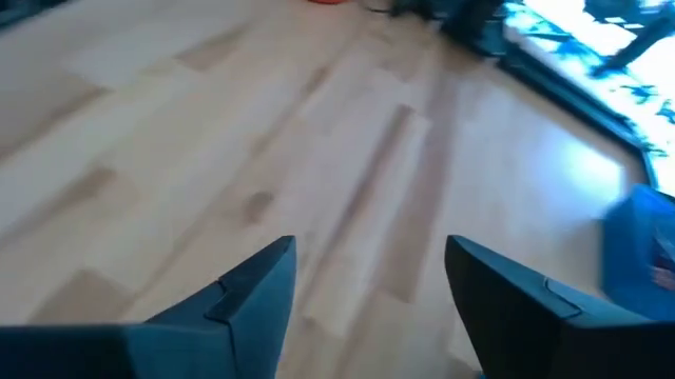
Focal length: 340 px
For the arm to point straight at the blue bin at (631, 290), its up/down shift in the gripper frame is 17 centimeters down.
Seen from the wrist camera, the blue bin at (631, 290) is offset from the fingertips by 30 centimeters to the right.
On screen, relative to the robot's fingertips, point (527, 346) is lower.
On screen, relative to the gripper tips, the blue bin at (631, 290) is lower.
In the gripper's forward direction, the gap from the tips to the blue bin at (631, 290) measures 21 centimeters.
